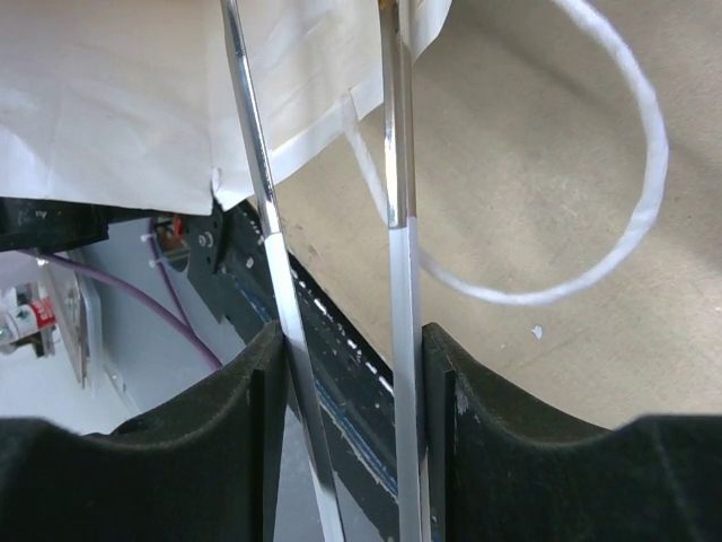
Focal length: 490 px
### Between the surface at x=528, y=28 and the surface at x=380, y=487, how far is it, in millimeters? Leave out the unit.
287

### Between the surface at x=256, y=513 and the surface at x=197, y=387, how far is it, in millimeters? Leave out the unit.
25

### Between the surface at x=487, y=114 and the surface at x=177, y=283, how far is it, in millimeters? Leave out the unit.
391

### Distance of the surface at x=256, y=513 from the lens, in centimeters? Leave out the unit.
8.6

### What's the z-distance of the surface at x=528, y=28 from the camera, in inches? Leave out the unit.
7.4

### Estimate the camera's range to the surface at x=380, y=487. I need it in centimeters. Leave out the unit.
33.3

